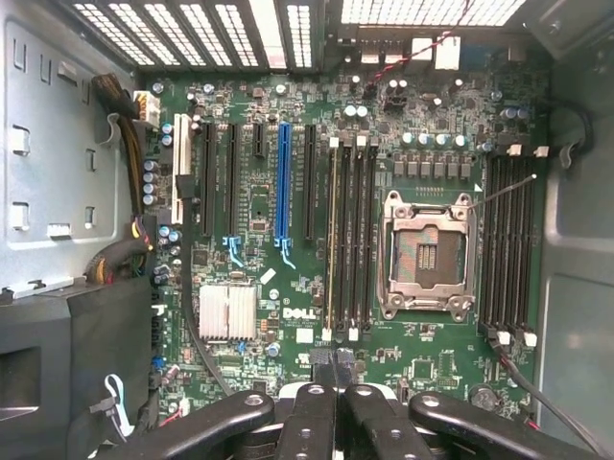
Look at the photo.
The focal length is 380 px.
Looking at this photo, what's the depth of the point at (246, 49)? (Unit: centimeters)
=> Its depth is about 26.2 centimeters.
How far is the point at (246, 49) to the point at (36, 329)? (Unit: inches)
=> Around 8.4 inches.
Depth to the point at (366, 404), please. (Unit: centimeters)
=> The camera is 10.1 centimeters from the point at (366, 404).
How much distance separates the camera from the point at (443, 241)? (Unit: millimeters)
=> That's 299 millimeters.
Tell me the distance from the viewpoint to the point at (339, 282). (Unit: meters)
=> Roughly 0.303 meters from the viewpoint.
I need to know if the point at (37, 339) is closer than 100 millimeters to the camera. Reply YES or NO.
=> NO
